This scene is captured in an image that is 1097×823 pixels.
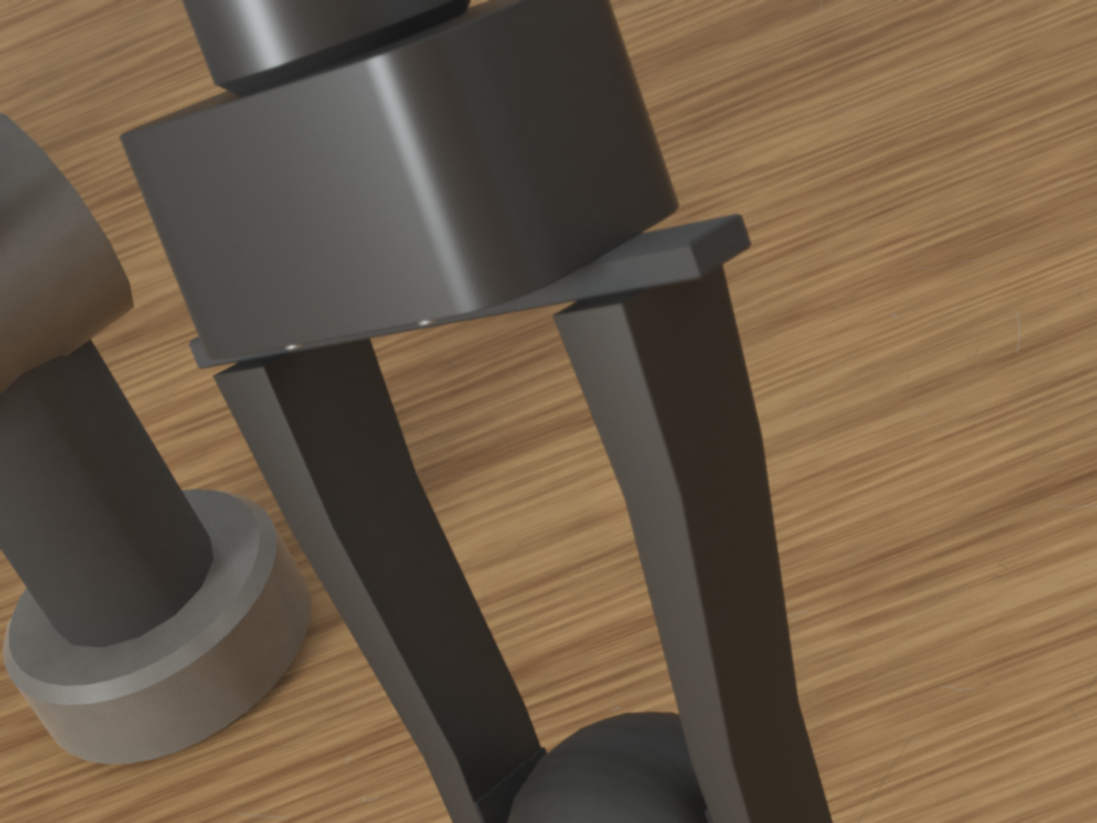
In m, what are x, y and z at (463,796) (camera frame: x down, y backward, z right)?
(0.074, -0.418, -0.016)

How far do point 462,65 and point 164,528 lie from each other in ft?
1.130

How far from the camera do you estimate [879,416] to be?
0.670 m

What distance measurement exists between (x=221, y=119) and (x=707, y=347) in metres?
0.089

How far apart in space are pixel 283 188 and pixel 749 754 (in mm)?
124

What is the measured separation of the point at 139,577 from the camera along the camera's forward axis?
64.8 centimetres

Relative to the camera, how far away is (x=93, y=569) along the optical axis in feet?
2.100

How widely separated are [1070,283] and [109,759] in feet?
1.098

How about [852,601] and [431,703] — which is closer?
[431,703]

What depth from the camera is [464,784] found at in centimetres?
41.7

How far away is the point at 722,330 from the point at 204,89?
71.6cm

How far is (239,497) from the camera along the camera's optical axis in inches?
27.46

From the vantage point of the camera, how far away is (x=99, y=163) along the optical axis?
1.011 metres

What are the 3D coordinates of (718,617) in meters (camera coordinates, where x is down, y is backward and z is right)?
(0.034, -0.361, 0.028)

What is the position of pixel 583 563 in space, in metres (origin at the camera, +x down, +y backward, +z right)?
(0.047, -0.666, 0.011)

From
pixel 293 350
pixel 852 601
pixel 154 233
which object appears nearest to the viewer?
pixel 293 350

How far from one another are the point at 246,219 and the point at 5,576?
44.0cm

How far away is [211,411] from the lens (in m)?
0.809

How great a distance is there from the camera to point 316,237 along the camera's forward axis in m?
0.357

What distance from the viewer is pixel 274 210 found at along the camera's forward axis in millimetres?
361

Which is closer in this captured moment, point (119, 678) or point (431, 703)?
point (431, 703)

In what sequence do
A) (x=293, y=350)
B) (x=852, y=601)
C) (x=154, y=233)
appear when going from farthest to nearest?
1. (x=154, y=233)
2. (x=852, y=601)
3. (x=293, y=350)
